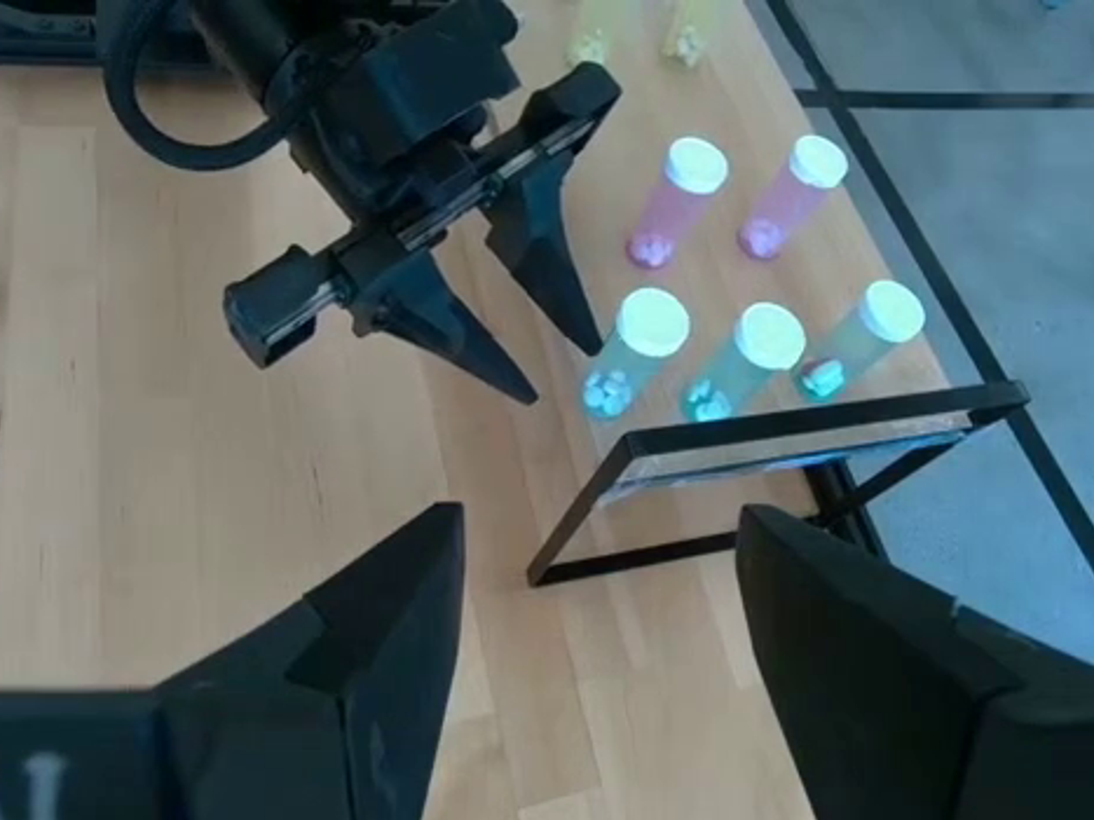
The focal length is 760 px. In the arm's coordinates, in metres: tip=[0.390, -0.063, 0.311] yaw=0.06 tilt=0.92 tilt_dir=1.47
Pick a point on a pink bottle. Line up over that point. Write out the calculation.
Pink bottle: at (696, 167)
Going straight down, the gripper lands at: (418, 779)
Offset right in the image ≈ 0.085 m
Offset up in the image ≈ 0.218 m
Image right, in the arm's axes = (cos(yaw), sin(yaw)) = (cos(0.06), sin(0.06)) = (0.998, 0.060)
Image up, in the arm's axes = (-sin(yaw), cos(yaw)) = (-0.060, 0.998)
Move = offset right × image right + offset up × image up = 0.085 × (0.998, 0.060) + 0.218 × (-0.060, 0.998) = (0.072, 0.223) m
New position = tip + move = (0.390, -0.063) + (0.072, 0.223) = (0.462, 0.160) m
Length of the move = √(0.072² + 0.223²) = 0.234 m
Lined up to begin with (within 0.02 m)? 0.234 ≥ 0.02, so no
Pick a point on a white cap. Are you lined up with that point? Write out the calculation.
White cap: at (654, 317)
Going straight down, the gripper lands at: (418, 779)
Offset right in the image ≈ 0.060 m
Offset up in the image ≈ 0.136 m
Image right, in the arm's axes = (cos(yaw), sin(yaw)) = (cos(0.06), sin(0.06)) = (0.998, 0.060)
Image up, in the arm's axes = (-sin(yaw), cos(yaw)) = (-0.060, 0.998)
Move = offset right × image right + offset up × image up = 0.060 × (0.998, 0.060) + 0.136 × (-0.060, 0.998) = (0.052, 0.139) m
New position = tip + move = (0.390, -0.063) + (0.052, 0.139) = (0.442, 0.076) m
Length of the move = √(0.052² + 0.139²) = 0.148 m
Lined up (within 0.02 m)? 0.148 ≥ 0.02, so no
